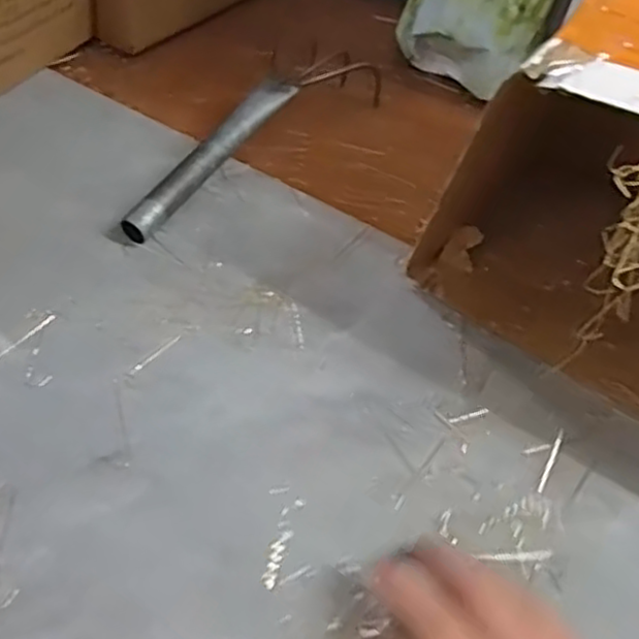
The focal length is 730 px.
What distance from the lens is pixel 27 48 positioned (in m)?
0.618

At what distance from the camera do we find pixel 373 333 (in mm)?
517

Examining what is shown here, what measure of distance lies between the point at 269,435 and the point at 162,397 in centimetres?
6.9

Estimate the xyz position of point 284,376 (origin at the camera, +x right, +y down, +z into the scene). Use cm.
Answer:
(-2.6, 3.3, 48.6)

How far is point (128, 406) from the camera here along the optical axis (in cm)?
45.0

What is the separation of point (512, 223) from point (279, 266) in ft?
0.692

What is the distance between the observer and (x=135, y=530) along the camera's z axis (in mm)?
405

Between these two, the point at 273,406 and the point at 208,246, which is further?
the point at 208,246

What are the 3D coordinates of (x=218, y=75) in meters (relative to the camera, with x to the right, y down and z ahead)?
(-0.105, -0.252, 0.713)

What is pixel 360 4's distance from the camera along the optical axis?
851 mm

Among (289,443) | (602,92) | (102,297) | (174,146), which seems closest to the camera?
(602,92)

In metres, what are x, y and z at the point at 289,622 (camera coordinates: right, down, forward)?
(-0.019, 0.142, 0.392)

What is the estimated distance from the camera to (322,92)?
0.686 meters

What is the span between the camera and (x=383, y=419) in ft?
1.574

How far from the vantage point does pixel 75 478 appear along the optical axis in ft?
1.358

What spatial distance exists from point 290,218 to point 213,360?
143mm

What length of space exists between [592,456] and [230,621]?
0.231 m

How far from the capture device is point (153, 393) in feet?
1.508

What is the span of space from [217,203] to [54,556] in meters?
0.285

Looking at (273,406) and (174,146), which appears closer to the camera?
(273,406)

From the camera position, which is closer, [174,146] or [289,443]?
[289,443]

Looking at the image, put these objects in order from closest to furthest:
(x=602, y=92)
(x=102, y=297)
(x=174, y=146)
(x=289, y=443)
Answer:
(x=602, y=92)
(x=289, y=443)
(x=102, y=297)
(x=174, y=146)

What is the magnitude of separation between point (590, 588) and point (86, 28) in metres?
0.623
